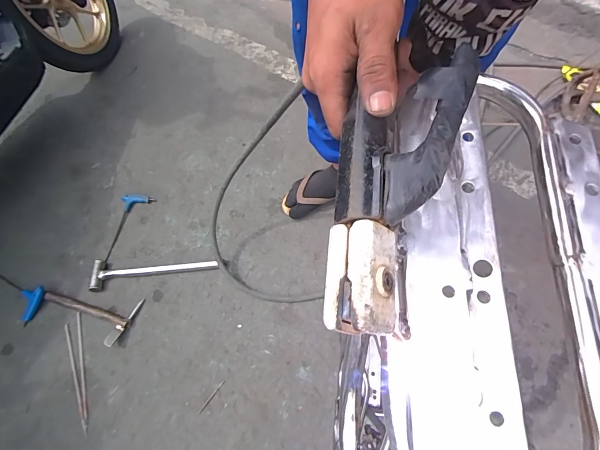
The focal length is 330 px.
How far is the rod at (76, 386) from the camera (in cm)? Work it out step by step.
Edges: (66, 323), (85, 435)
Actual size across the line of sight ≈ 24.2 cm
Apparent size = √((85 − 66)² + (435 − 323)²) = 114 px
Depth = focal length × actual size ÷ apparent size = 330 × 24.2 ÷ 114 = 70.1 cm
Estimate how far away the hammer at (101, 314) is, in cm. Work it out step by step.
Edges: (44, 294), (144, 303)
Actual size across the line of sight ≈ 23.4 cm
Apparent size = √((144 − 44)² + (303 − 294)²) = 100 px
Depth = focal length × actual size ÷ apparent size = 330 × 23.4 ÷ 100 = 77.2 cm
